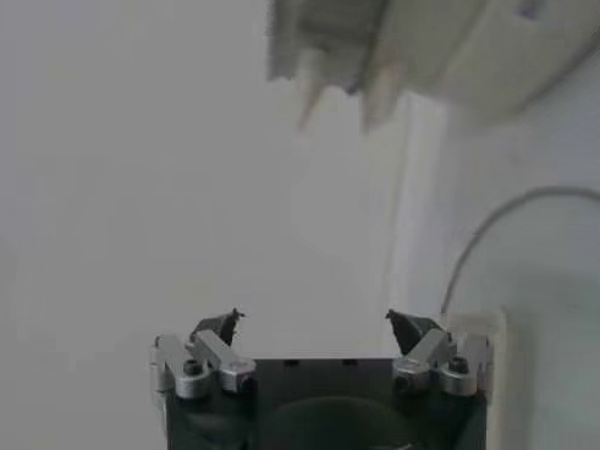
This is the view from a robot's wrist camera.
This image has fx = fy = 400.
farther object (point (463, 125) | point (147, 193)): Point (147, 193)
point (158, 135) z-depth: 57.4cm
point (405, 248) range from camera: 56.5cm
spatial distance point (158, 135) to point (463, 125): 40.4cm
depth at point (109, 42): 56.8cm
